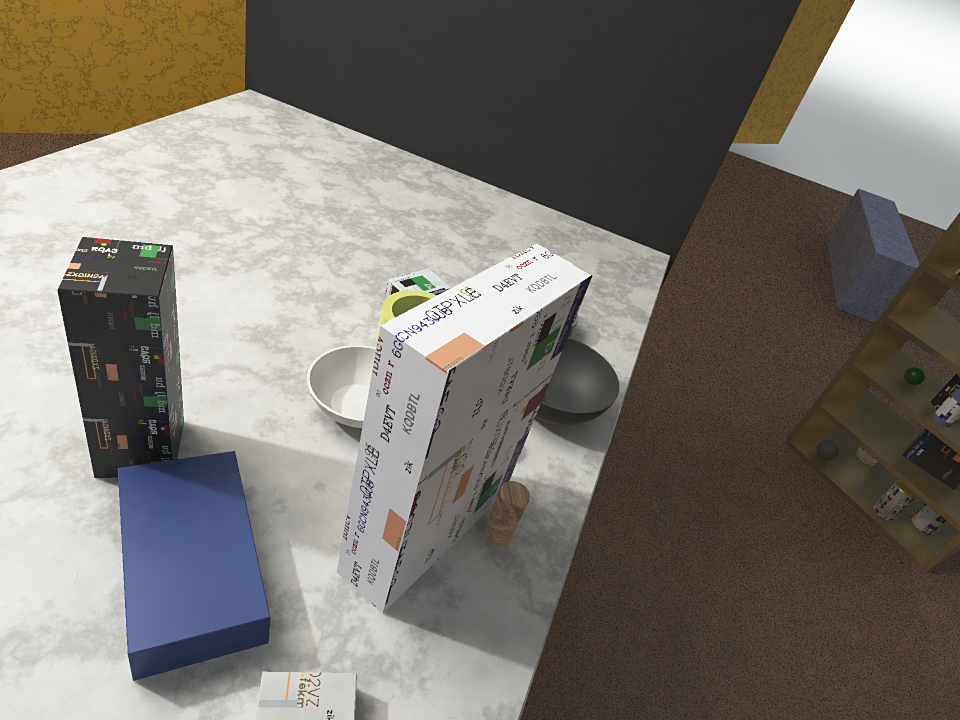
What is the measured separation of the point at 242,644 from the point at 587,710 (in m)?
1.06

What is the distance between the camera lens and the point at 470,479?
0.57m

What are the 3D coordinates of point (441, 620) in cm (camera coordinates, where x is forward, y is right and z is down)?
(58.0, -3.4, 23.0)

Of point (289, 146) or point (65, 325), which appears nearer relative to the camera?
point (65, 325)

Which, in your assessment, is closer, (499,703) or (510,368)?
(510,368)

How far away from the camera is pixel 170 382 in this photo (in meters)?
0.57

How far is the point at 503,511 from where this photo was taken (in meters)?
0.62

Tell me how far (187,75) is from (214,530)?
2745 mm

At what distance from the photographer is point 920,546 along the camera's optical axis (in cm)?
195.2

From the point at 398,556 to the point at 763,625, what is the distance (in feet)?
4.71

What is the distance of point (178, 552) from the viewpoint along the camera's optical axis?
1.730 feet

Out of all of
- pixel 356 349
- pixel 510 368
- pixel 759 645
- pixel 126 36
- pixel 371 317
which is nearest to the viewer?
pixel 510 368

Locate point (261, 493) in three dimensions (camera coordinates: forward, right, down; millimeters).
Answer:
(637, -211, 129)

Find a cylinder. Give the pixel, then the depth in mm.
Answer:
(506, 513), 623 mm

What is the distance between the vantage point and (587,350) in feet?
2.83

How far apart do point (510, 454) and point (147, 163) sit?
818mm

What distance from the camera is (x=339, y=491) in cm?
66.0

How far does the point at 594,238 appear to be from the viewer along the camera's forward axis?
4.060 ft
